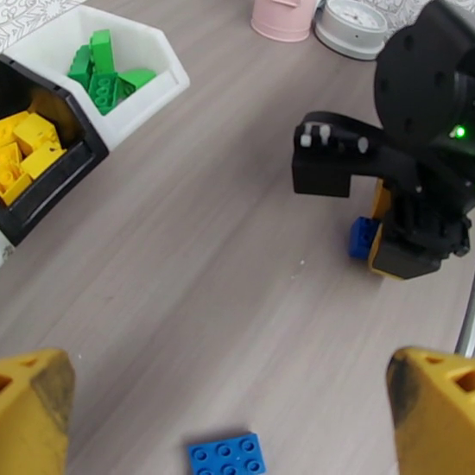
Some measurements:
Numbering the items starting from the image's right edge, which gets number 1, the blue lego located at <236, 455> or the yellow lego located at <8, 180>?
Answer: the blue lego
To start with the rightmost of the two items in the image, which should the arm pick up, the yellow lego located at <8, 180> or the blue brick located at <363, 231>?
Answer: the blue brick
Scanning the photo bottom row first and moving up, which gets encountered earlier, the blue brick located at <363, 231> or the blue lego located at <236, 455>?
Answer: the blue lego
Going left to right through the image, is the blue lego located at <236, 455> the first of the blue brick located at <363, 231> and the blue lego located at <236, 455> you would count?
Answer: yes
If an editor dragged the two together until they overlapped, respecting occlusion by depth, which of the blue lego located at <236, 455> or the blue brick located at <363, 231> would stay fully visible?
Answer: the blue lego
Pushing a blind up over this picture from the bottom, which disappears first: the blue brick located at <363, 231> or the blue lego located at <236, 455>?
Answer: the blue lego
